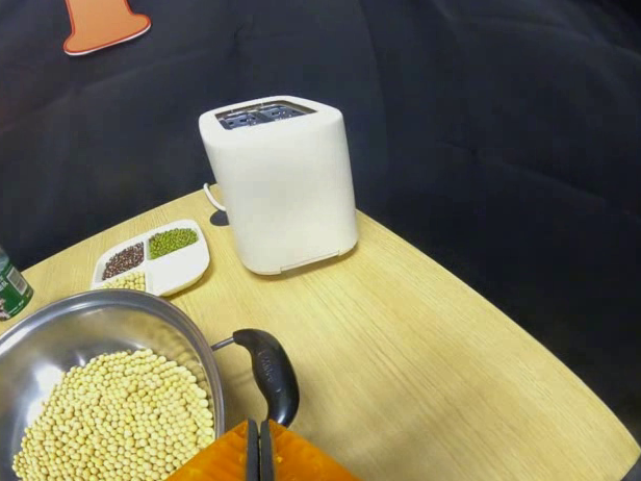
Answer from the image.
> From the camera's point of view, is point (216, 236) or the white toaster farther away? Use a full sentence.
Checking the white toaster against point (216, 236), the farther from the camera turns out to be point (216, 236).
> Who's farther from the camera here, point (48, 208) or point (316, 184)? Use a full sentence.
Comparing how far point (48, 208) and point (316, 184) are from the camera, the farther is point (48, 208).
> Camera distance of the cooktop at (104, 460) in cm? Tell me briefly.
I can't tell, because I don't see any cooktop.
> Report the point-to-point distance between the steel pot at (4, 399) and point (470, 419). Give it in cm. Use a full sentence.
The segment joining the steel pot at (4, 399) and point (470, 419) has a length of 36.9 cm.
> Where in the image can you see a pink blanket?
I can't spot any pink blanket.
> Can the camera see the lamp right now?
No
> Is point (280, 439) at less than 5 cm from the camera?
No
